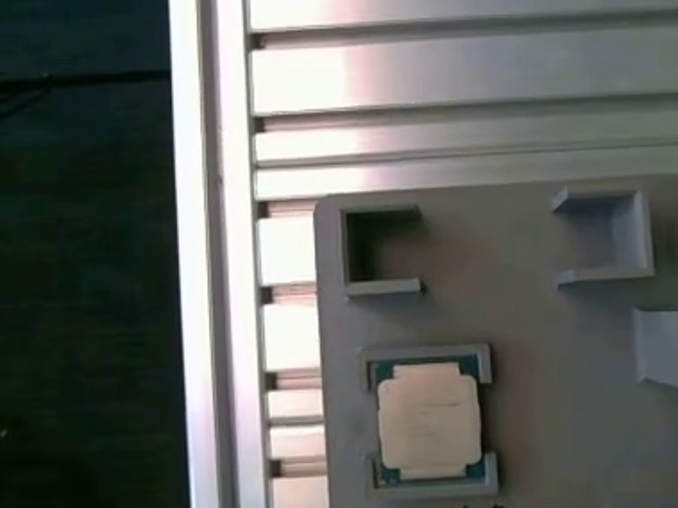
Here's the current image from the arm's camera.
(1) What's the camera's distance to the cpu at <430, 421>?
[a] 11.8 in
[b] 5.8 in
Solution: [a]
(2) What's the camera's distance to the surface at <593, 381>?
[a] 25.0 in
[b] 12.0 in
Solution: [b]
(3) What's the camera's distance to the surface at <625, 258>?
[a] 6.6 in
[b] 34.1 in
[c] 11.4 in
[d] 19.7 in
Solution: [c]
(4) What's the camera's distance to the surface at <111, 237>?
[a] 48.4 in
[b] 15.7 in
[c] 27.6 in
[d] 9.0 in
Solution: [a]
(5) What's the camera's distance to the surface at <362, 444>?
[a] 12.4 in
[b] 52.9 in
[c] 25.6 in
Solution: [a]
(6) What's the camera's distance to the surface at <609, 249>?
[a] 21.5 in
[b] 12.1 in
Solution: [b]
